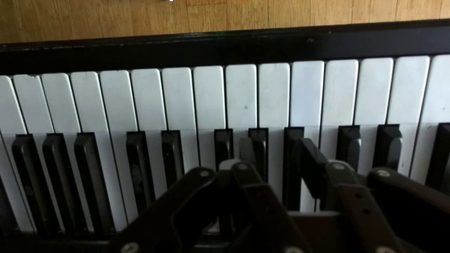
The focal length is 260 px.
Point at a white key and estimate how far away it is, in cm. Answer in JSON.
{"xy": [85, 79], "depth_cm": 19.6}
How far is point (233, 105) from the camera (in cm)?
19.4
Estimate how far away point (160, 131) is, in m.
0.205
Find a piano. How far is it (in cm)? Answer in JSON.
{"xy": [130, 110], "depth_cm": 20.1}
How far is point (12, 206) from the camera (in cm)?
23.7
